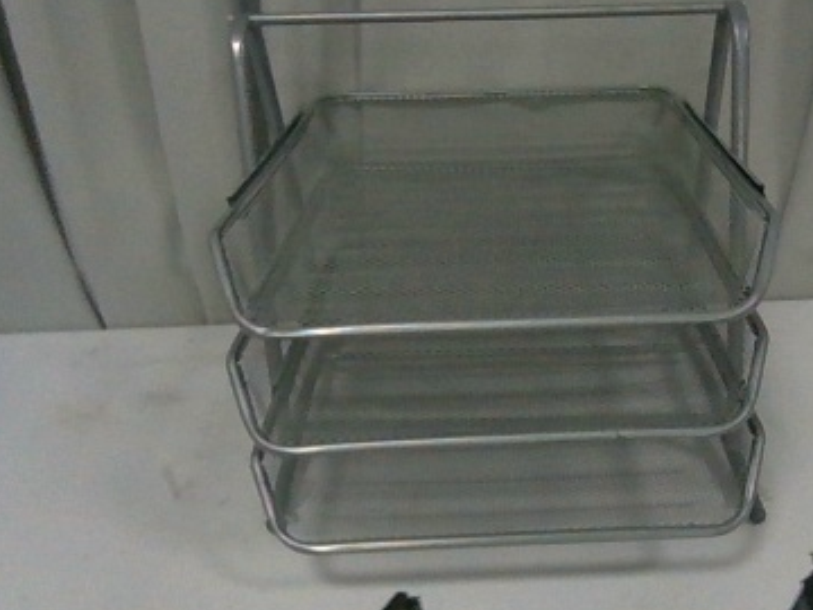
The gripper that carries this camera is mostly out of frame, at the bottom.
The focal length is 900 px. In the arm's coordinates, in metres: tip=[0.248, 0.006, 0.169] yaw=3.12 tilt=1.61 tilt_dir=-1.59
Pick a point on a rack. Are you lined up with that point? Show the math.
Rack: at (574, 312)
Going straight down, the gripper lands: below the image
Offset right in the image ≈ 0.025 m
Offset up in the image ≈ 0.307 m
Image right, in the arm's axes = (cos(yaw), sin(yaw)) = (cos(3.12), sin(3.12)) = (-1.000, 0.022)
Image up, in the arm's axes = (-sin(yaw), cos(yaw)) = (-0.022, -1.000)
Move = offset right × image right + offset up × image up = 0.025 × (-1.000, 0.022) + 0.307 × (-0.022, -1.000) = (-0.032, -0.306) m
Target = tip + move = (0.248, 0.006) + (-0.032, -0.306) = (0.216, -0.300) m
Distance to move = √((-0.032)² + (-0.306)²) = 0.308 m
Lined up (within 0.02 m)? 0.308 ≥ 0.02, so no
